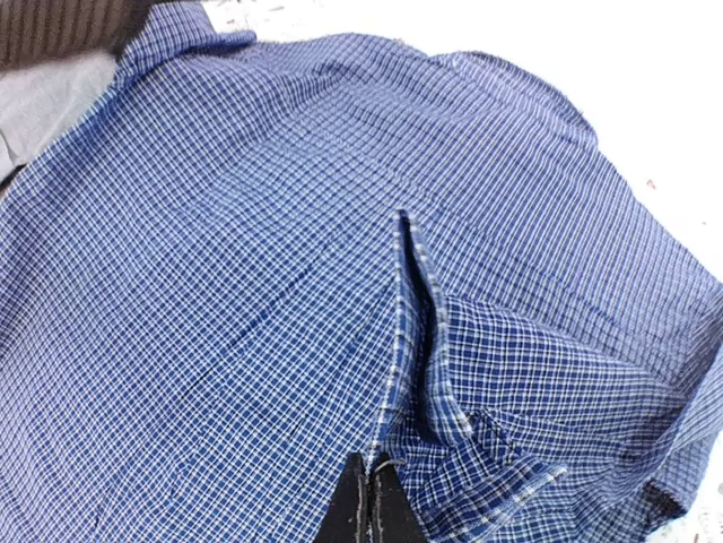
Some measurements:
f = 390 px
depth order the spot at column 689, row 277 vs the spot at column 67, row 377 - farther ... spot at column 689, row 277
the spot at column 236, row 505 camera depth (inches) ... 7.5
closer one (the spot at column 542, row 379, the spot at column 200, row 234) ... spot at column 542, row 379
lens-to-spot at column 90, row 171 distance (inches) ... 9.9
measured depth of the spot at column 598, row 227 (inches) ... 11.0
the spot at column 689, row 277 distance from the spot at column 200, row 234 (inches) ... 16.0
